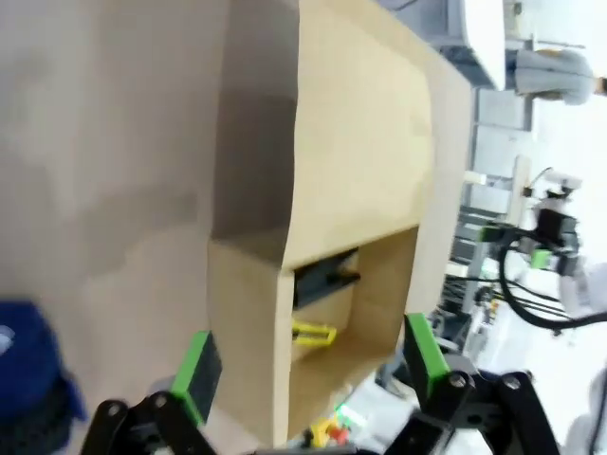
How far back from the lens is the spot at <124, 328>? Somewhere near 23.1cm.
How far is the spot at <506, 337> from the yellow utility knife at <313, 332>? ~243.2cm
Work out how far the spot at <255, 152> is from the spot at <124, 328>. That's roughly 18.3cm.
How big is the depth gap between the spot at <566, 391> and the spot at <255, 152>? 183.4cm farther.
